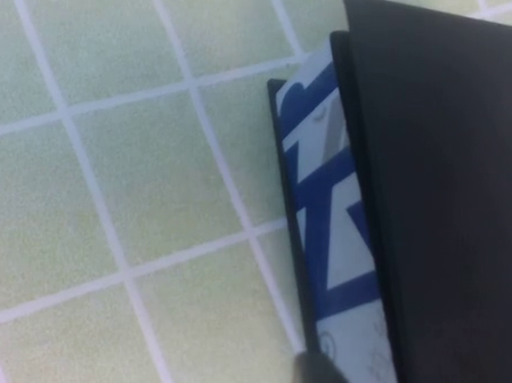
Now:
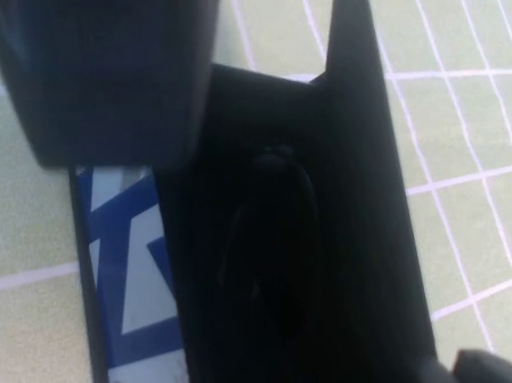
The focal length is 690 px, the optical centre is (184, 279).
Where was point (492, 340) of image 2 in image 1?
out of view
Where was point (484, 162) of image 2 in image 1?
out of view
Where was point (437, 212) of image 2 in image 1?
out of view
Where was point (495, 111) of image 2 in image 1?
out of view
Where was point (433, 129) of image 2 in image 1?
out of view
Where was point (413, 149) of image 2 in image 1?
out of view
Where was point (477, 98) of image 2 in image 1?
out of view
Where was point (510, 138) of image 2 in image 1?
out of view
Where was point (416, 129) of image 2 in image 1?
out of view
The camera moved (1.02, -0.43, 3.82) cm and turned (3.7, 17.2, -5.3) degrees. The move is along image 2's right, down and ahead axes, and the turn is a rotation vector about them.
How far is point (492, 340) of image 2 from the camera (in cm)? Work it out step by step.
In image 1: out of view, so can't triangulate
Depth ≈ 26.5 cm
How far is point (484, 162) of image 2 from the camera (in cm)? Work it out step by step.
In image 1: out of view, so can't triangulate
Depth ≈ 30.4 cm
